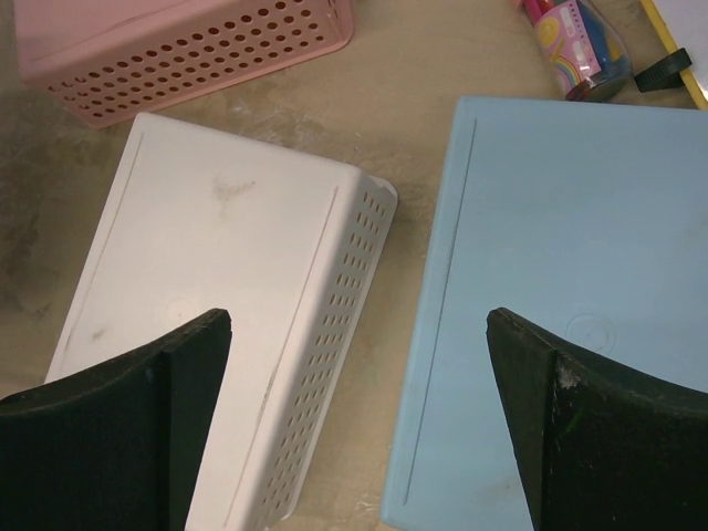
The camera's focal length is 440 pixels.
(1) Q: how far are the fingertips from the white basket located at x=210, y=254 (centimeters)?
Solution: 18.3
(2) Would the gripper still be short of the small pink-capped bottle after advancing 40 cm in the direction it points?
Solution: Nope
(3) Tell me the sideways offset of the small pink-capped bottle relative to the end effector. I need it in centimeters. Count left as positive.
Solution: -14.8
